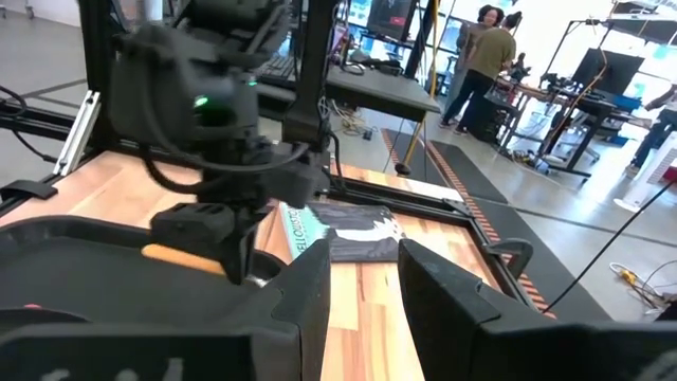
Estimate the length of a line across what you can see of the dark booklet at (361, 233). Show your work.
True size: about 21.0 cm
Endpoints: (285, 229), (404, 236)
Size in the image = sqrt((404 - 285)^2 + (236 - 229)^2) = 119 px
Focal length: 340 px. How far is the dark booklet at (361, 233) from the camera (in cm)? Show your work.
Depth = focal length * true size / size in the image = 340 * 21.0 / 119 = 60.0 cm
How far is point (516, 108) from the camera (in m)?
4.19
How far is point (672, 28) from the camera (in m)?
3.92
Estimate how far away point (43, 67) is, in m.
3.06
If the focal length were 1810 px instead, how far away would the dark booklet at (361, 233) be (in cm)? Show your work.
Depth = focal length * true size / size in the image = 1810 * 21.0 / 119 = 319.4 cm
